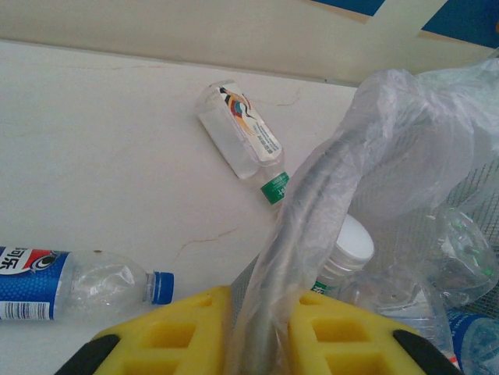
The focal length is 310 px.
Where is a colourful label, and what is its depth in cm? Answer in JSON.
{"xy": [30, 271], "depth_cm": 24.4}
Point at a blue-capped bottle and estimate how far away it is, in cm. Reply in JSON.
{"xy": [96, 285], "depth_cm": 26.6}
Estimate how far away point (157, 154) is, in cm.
39.7
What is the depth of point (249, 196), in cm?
42.0
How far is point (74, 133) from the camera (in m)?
0.369
